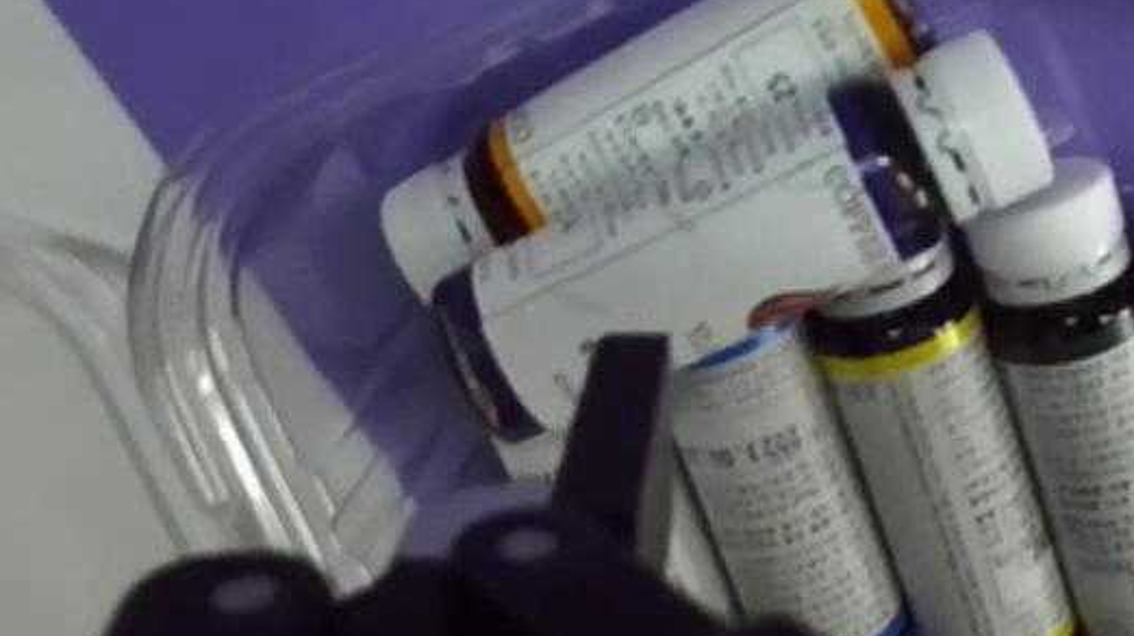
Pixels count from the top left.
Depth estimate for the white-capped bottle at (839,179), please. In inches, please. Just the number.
7.7
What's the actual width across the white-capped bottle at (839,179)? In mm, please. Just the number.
24
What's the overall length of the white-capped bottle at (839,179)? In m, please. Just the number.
0.081
